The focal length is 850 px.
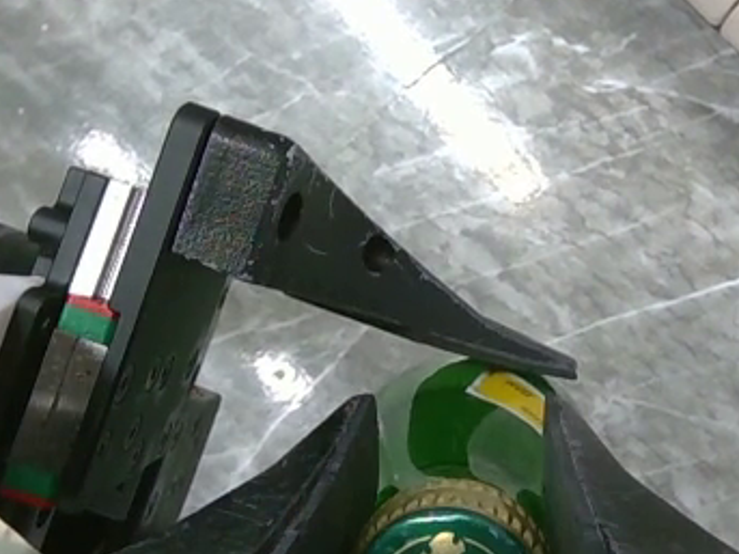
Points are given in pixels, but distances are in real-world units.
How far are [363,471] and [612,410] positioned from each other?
0.310 meters

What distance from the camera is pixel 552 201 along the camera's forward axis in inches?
15.93

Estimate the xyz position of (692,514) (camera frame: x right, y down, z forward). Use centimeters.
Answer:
(15.2, 11.2, 37.9)

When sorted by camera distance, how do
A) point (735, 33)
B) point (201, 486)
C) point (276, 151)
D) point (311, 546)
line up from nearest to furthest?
point (311, 546) → point (276, 151) → point (735, 33) → point (201, 486)

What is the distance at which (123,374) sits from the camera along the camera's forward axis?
134 millimetres

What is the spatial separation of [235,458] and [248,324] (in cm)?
6.5

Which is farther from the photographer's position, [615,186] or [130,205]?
[615,186]

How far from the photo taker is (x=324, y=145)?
0.428 m

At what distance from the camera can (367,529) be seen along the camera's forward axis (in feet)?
0.288

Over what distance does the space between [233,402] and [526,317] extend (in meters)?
0.149

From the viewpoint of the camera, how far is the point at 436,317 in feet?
0.575

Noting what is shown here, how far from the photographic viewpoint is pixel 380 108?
1.393ft

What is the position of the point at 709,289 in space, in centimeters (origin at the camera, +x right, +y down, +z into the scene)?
(16.2, 0.6, 38.6)

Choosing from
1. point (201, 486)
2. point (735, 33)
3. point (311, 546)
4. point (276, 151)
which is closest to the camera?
point (311, 546)

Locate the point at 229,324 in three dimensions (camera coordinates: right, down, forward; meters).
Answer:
(-0.067, 0.024, 0.429)

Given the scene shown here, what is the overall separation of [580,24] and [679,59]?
51mm

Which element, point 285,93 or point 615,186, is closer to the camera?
point 615,186

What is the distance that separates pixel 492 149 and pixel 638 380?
13.2 centimetres

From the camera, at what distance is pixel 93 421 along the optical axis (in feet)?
0.446

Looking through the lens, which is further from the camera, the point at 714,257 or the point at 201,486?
the point at 201,486

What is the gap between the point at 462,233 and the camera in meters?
0.411

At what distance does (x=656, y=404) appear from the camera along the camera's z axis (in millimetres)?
386

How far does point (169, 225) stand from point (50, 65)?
37.1 cm
